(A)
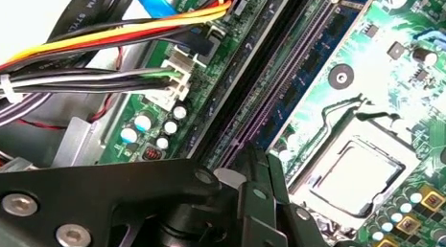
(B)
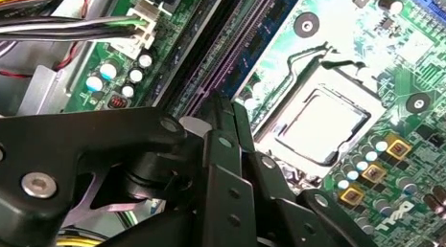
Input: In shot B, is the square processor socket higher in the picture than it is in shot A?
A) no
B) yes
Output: B
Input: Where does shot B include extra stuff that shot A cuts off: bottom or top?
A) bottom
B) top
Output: A
